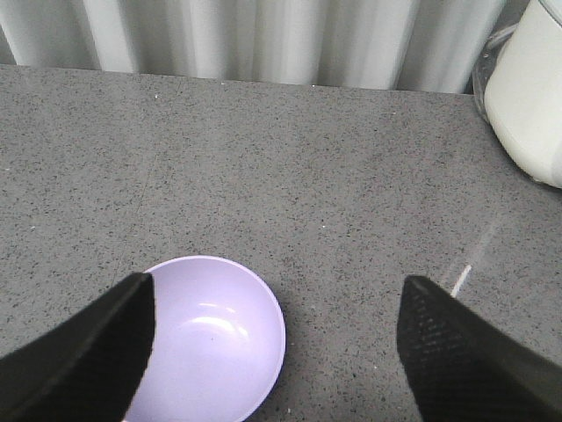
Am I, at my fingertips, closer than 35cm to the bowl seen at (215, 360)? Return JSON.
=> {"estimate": true}
